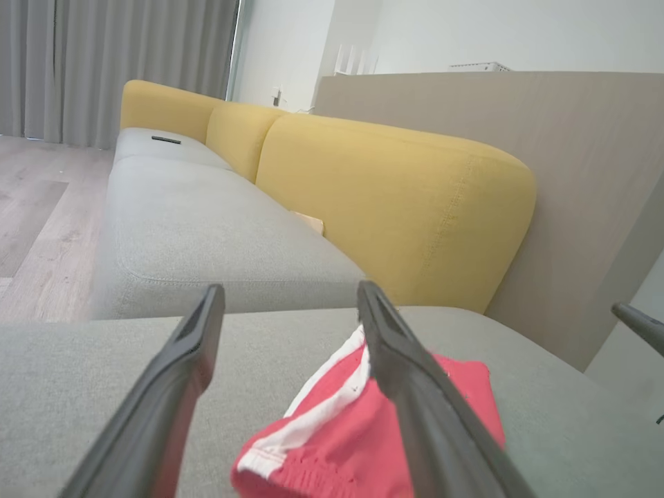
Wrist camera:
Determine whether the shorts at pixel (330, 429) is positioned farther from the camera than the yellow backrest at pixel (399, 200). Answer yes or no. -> no
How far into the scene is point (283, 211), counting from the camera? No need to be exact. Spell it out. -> forty-two inches
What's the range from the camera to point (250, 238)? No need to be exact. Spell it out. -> twenty-nine inches
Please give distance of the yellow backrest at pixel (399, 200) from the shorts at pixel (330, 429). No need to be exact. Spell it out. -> twenty-six inches
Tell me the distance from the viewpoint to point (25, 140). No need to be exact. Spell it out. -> ninety-nine inches
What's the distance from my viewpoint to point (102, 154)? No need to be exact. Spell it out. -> one hundred eight inches
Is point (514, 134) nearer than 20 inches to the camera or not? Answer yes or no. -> no
